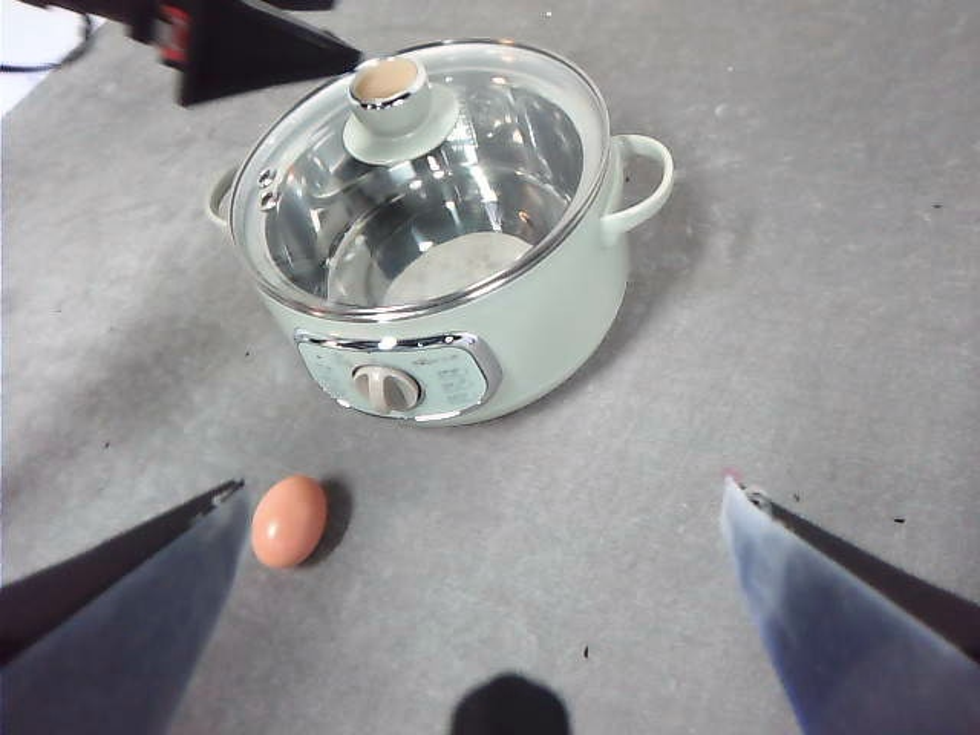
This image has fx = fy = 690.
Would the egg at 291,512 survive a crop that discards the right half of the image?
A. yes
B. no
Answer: A.
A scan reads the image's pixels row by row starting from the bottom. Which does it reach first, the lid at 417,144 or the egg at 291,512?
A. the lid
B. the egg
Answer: B.
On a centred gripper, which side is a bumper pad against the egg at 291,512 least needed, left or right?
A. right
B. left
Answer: A.
